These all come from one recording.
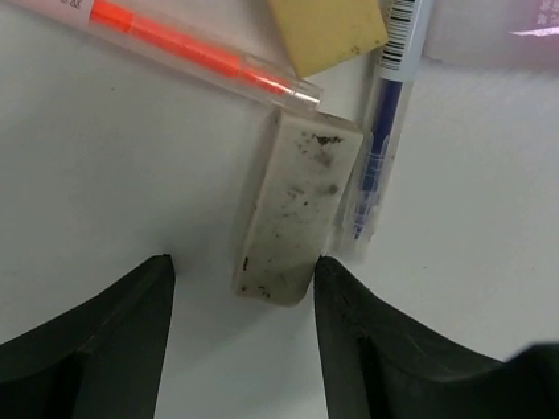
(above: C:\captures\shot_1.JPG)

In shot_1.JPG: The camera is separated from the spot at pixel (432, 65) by 0.127 meters.
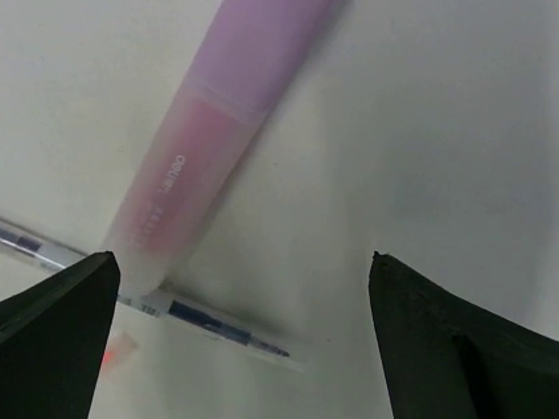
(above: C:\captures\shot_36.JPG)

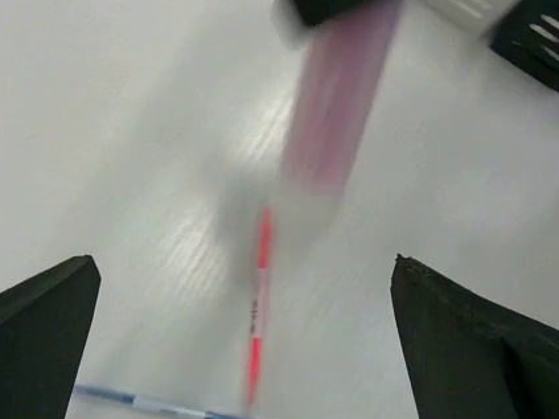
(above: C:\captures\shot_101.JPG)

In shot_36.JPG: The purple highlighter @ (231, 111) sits 0.145 meters from the camera.
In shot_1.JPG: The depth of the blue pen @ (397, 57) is 0.122 meters.
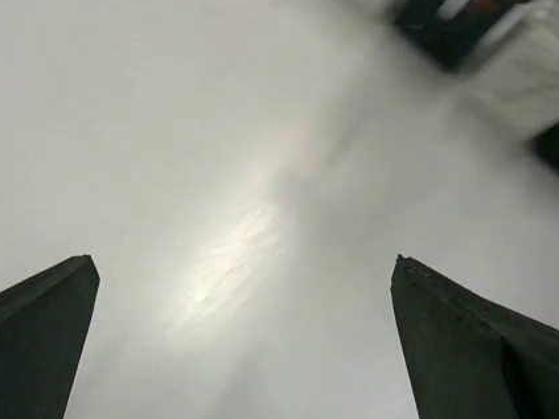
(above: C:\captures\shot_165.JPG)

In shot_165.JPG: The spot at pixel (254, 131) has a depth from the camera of 0.427 meters.
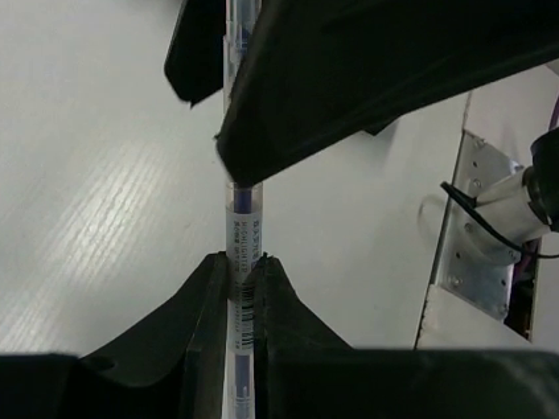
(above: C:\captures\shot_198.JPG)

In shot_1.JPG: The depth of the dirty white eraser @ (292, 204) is 0.136 meters.
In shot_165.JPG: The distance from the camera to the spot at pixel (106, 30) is 0.424 meters.
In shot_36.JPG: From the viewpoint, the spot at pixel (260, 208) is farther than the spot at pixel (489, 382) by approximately 0.088 meters.
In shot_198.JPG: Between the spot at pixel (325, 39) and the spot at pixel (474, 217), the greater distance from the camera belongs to the spot at pixel (474, 217).
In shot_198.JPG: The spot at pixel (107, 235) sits 0.386 meters from the camera.
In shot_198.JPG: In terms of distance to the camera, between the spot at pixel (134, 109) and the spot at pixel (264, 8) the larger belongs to the spot at pixel (134, 109).
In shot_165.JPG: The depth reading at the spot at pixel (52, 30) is 0.414 meters.
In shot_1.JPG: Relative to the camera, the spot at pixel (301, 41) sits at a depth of 0.117 meters.
